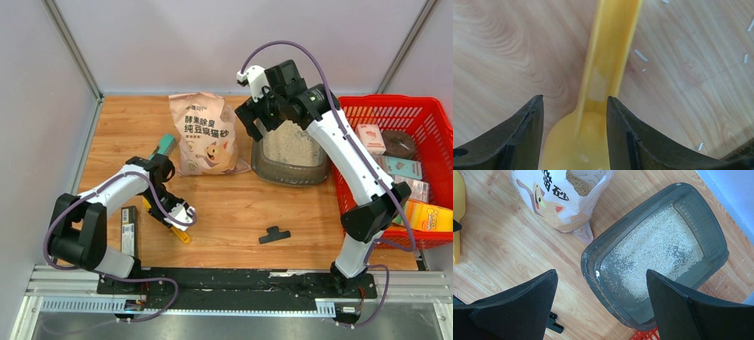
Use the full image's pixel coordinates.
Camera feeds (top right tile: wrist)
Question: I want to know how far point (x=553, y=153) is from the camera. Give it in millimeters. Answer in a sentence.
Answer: The depth of point (x=553, y=153) is 186mm.

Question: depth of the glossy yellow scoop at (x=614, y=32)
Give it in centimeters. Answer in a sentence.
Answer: Along the camera's viewing axis, the glossy yellow scoop at (x=614, y=32) is 15.7cm out.

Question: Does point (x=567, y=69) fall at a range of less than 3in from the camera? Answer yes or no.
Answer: no

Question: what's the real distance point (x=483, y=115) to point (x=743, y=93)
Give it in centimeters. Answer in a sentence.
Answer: The vector from point (x=483, y=115) to point (x=743, y=93) has a length of 18.1cm.

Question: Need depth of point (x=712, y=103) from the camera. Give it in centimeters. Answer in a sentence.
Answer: Point (x=712, y=103) sits 19.0cm from the camera.

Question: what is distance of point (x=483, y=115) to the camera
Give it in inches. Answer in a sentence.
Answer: The camera sees point (x=483, y=115) at a depth of 7.4in.

